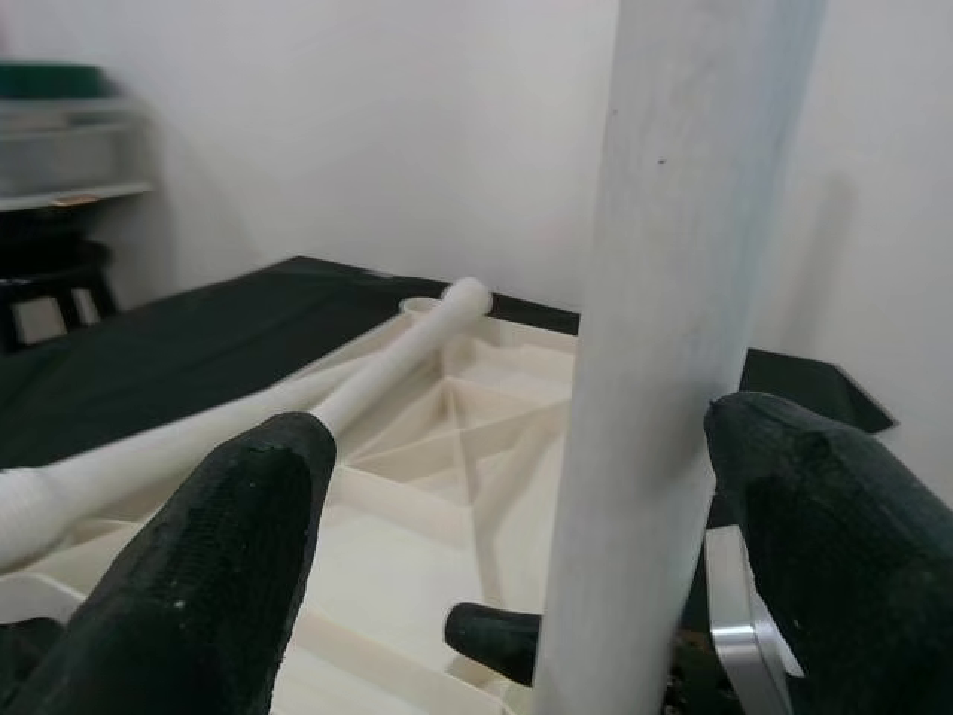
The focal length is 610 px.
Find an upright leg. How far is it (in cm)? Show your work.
Position in the image: (669, 298)
Endpoints: (578, 344), (742, 365)
Size in the image = √((742 - 578)² + (365 - 344)²) = 165 px
Actual size ≈ 2.8 cm
Depth = focal length · actual size / size in the image = 610 · 2.8 / 165 = 10.4 cm
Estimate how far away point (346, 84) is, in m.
0.799
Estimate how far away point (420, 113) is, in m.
0.795
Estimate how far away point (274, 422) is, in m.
0.093
